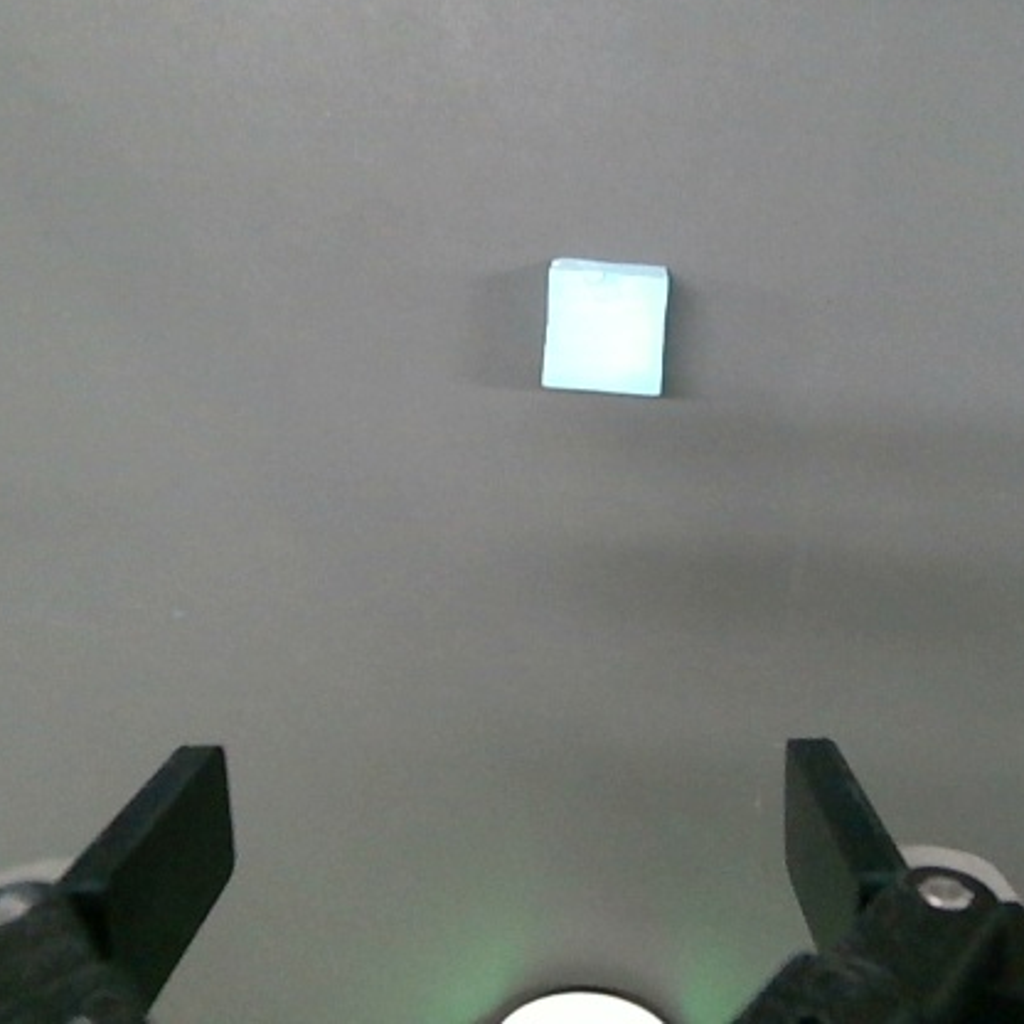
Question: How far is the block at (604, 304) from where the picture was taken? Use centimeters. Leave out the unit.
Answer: 46.5

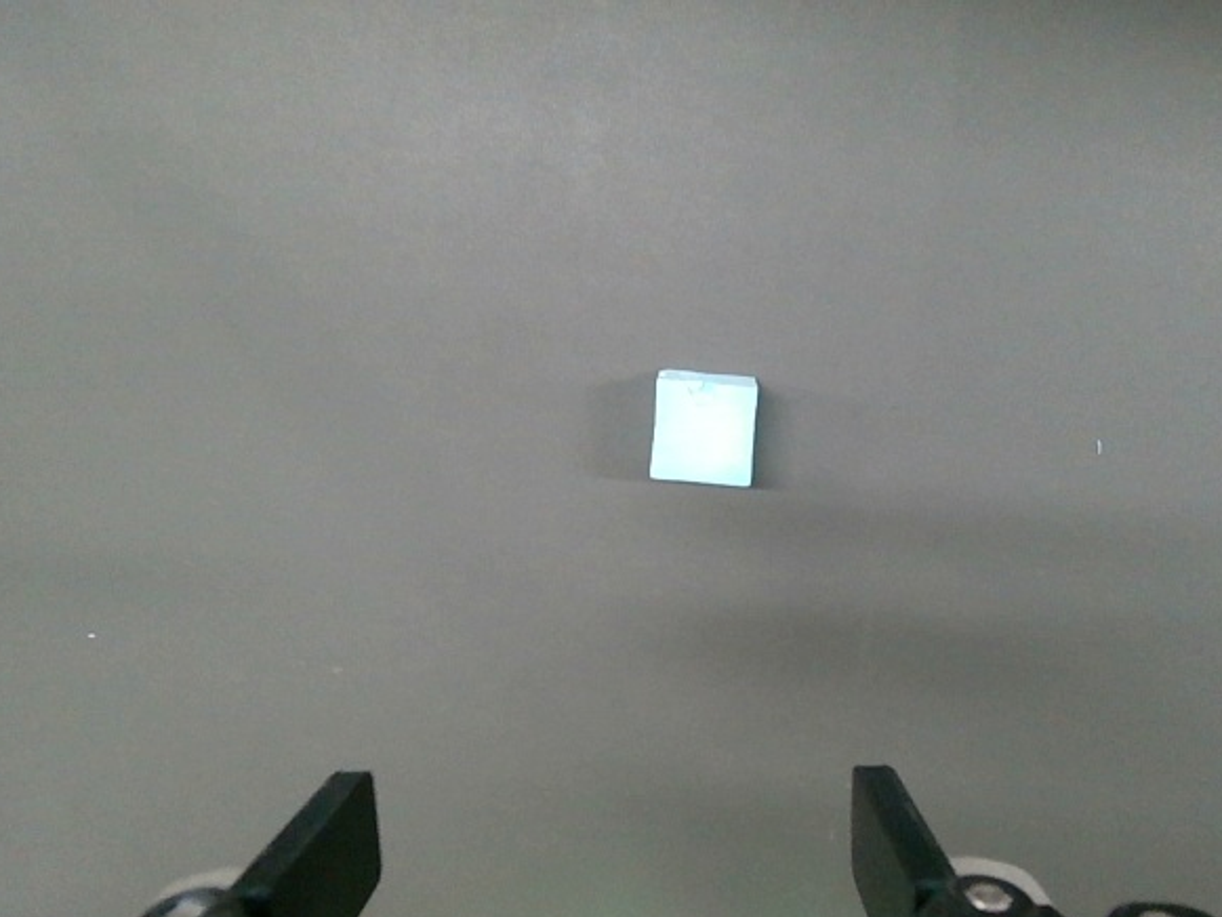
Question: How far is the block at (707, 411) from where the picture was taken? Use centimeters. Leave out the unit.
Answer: 46.8

